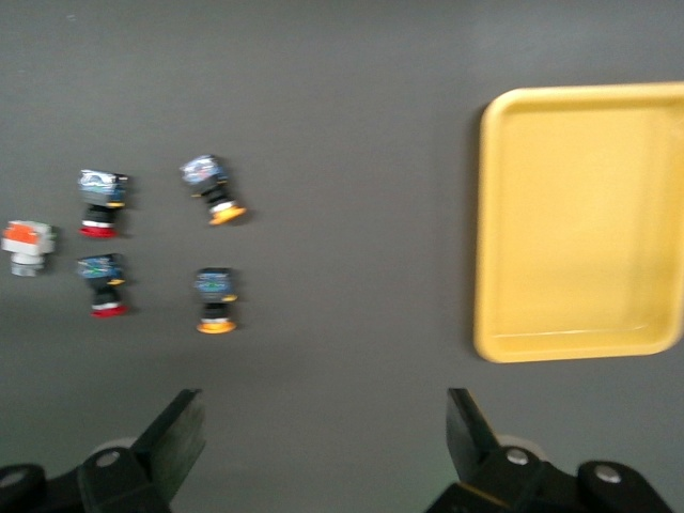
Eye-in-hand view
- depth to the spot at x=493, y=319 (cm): 53.7
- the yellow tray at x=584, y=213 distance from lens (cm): 51.5
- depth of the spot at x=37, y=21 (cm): 45.8
